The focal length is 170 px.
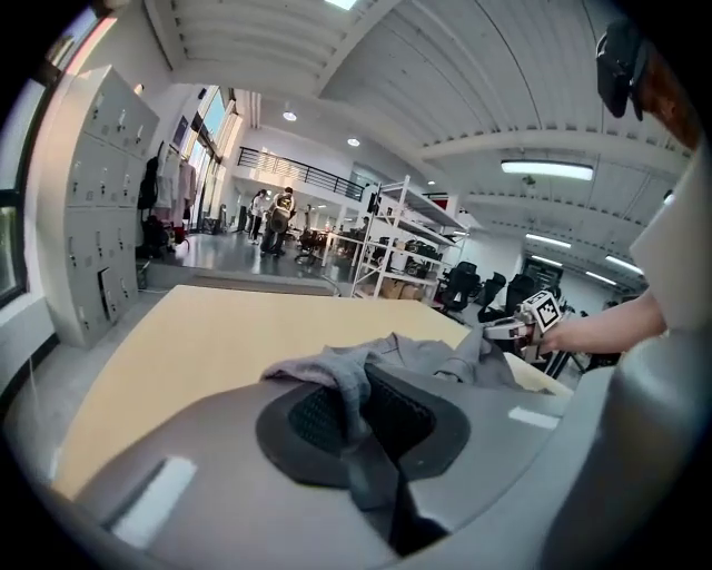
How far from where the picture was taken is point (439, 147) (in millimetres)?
2011

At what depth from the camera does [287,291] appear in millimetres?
2109

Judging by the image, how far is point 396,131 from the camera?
205.7 centimetres

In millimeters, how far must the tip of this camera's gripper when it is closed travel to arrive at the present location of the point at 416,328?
454

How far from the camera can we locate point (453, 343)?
1.483 ft

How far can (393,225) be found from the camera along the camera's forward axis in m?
2.087

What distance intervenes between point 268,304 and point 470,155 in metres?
3.209

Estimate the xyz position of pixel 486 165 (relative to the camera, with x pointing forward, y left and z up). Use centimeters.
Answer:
(194.8, -214.6, 188.9)

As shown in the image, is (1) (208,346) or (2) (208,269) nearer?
(1) (208,346)

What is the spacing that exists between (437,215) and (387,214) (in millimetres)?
1004

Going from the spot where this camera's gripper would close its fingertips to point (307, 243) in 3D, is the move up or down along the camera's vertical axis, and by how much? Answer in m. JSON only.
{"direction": "up", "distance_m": 0.889}

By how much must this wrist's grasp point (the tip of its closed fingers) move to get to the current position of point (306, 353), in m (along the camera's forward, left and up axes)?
(0.179, 0.094, -0.077)

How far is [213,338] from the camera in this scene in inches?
9.54

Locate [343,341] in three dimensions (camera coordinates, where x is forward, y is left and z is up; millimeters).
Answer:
(357, 23, -130)

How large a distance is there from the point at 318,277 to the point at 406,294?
144.9cm

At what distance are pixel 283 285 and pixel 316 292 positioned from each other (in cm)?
48.2

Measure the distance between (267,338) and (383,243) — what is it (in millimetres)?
2357

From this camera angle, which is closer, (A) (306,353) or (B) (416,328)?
(A) (306,353)

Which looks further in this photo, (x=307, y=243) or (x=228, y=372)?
(x=307, y=243)

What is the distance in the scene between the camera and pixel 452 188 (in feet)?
10.087

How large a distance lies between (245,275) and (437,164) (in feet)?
11.976

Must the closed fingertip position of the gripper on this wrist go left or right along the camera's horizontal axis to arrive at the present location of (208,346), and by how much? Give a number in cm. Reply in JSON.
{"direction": "left", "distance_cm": 25.3}

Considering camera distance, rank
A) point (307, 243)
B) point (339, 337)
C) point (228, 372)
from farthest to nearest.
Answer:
point (307, 243) → point (339, 337) → point (228, 372)

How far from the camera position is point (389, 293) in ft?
8.538

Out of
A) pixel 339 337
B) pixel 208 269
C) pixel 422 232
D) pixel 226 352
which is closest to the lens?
pixel 226 352

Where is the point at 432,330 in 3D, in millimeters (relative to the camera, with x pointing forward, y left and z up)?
(527, -266, -162)

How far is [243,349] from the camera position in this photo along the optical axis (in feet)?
0.819
